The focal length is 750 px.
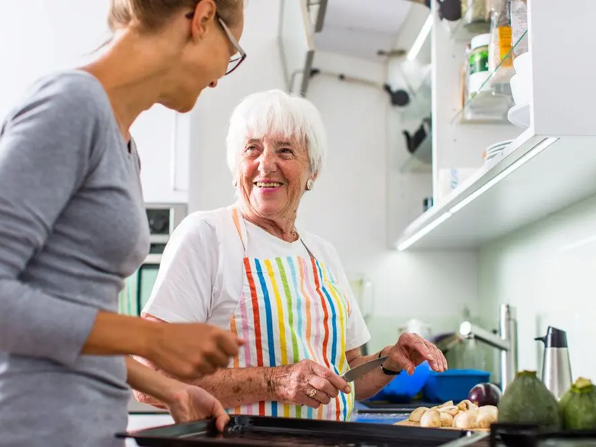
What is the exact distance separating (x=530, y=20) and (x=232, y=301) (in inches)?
28.8

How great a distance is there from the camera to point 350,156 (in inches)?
122

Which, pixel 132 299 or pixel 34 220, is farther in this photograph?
pixel 132 299

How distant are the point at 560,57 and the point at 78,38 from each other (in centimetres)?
215

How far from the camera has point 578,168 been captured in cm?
151

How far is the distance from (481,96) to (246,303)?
0.87 m

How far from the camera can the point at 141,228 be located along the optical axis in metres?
0.81

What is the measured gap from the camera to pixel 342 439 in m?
0.93

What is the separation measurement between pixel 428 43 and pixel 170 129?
3.26ft

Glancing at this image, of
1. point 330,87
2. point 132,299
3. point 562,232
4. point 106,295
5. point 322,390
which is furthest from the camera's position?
point 330,87

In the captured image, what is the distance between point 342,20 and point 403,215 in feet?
2.66

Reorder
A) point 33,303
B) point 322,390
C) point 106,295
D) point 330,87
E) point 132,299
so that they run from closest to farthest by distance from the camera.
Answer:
point 33,303 → point 106,295 → point 322,390 → point 132,299 → point 330,87

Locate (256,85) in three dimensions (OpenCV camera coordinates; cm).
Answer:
(-17, -57, 312)

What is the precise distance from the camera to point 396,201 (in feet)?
10.0

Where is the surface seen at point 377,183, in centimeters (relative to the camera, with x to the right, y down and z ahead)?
(33, -16, 308)

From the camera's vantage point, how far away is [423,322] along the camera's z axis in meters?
2.92

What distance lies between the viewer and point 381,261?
303 cm

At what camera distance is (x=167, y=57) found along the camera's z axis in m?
0.83

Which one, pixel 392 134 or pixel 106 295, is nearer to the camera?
pixel 106 295

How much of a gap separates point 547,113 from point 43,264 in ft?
2.81

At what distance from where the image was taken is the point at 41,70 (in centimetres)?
286

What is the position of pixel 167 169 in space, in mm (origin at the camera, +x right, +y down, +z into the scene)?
(-479, -200, 2777)

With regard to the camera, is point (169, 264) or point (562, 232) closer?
point (169, 264)
